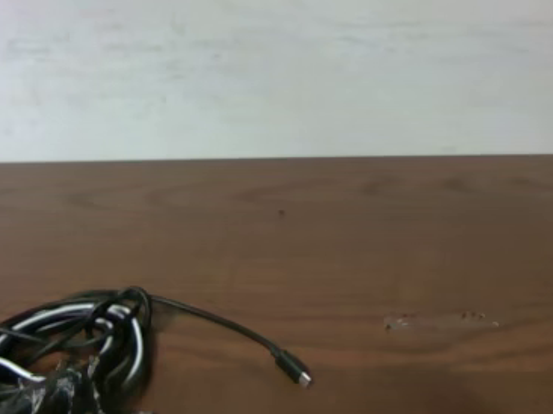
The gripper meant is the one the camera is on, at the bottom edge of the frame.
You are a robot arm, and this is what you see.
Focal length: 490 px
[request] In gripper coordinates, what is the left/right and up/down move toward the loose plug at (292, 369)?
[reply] 1.0 inches left, then 5.4 inches down
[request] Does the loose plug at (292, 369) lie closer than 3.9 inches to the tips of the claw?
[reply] no
